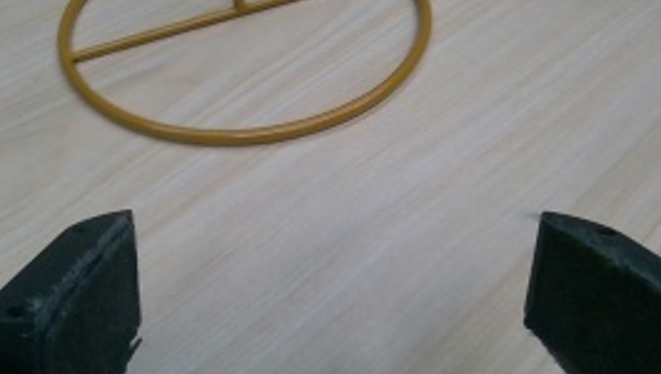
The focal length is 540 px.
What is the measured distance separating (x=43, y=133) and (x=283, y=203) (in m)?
0.096

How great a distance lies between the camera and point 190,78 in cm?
21.4

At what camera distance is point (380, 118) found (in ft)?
0.663

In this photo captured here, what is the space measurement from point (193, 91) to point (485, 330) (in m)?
0.136

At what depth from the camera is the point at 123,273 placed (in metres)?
0.088

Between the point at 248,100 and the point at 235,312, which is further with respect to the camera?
the point at 248,100

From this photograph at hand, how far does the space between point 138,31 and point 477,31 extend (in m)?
0.145

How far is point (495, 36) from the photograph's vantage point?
233mm

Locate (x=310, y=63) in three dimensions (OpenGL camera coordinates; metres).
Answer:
(-0.008, 0.050, -0.221)

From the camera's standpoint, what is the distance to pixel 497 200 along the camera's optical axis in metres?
0.180

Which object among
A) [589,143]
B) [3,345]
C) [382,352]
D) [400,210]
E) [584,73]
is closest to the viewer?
[3,345]

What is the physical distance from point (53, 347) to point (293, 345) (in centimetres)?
8.9

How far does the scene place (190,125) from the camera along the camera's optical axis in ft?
0.651

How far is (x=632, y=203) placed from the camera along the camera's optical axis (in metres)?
0.181

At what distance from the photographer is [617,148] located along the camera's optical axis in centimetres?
19.5

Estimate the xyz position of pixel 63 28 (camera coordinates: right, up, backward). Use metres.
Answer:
(-0.116, 0.069, -0.228)

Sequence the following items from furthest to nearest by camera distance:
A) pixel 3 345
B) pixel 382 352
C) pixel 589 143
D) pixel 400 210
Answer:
pixel 589 143, pixel 400 210, pixel 382 352, pixel 3 345

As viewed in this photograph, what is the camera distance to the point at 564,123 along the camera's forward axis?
0.663 feet

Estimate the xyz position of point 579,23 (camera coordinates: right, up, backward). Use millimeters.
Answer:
(104, 68, -238)

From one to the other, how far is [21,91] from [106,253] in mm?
162

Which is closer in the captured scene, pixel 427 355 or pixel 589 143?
pixel 427 355

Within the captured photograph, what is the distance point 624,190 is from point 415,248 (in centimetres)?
7.4

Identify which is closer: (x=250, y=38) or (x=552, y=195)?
(x=552, y=195)
